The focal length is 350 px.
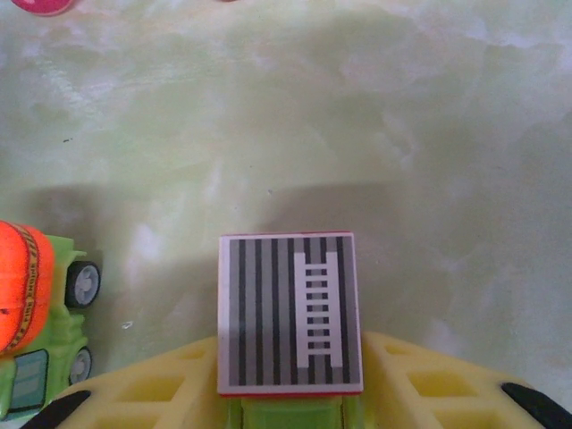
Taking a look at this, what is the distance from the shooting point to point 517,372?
9.3 centimetres

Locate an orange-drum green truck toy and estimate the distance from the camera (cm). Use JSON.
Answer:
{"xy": [37, 304], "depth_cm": 7.6}

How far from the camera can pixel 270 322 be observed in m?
0.063

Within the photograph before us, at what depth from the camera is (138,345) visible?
98 mm

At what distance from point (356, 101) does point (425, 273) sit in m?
0.056

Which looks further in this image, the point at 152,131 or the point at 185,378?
the point at 152,131

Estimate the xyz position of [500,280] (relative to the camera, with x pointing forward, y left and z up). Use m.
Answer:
(0.097, -0.060, -0.018)

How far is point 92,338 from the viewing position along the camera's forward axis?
9.8cm

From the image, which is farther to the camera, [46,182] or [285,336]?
[46,182]

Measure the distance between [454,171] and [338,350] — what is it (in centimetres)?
7.0

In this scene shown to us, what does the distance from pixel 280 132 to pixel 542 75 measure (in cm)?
8.5

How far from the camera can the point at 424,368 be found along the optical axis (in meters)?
0.067

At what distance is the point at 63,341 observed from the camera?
8.7 centimetres

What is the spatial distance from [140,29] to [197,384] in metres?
0.114

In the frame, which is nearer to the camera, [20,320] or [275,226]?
[20,320]

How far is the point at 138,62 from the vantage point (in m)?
0.115

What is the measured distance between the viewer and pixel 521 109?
10.7 cm

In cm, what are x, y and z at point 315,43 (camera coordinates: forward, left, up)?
(11.4, -0.9, 5.6)
